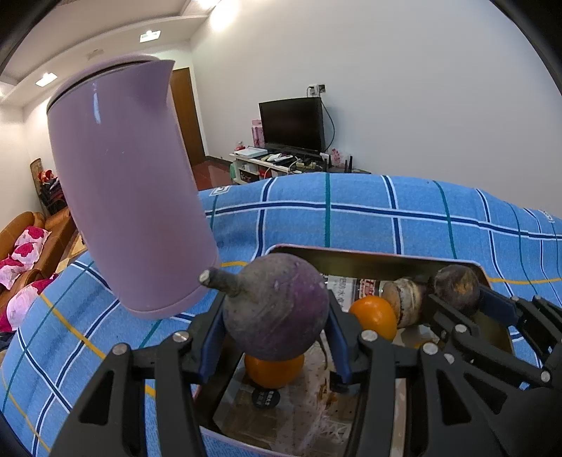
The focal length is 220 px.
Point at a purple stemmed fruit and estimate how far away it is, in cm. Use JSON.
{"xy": [276, 302], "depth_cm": 8.1}
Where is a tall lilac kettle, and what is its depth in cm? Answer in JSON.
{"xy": [123, 168], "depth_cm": 11.7}
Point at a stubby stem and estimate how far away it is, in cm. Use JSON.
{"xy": [213, 278], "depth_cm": 7.9}
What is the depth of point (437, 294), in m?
0.11
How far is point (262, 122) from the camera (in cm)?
191.6
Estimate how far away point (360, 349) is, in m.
0.07
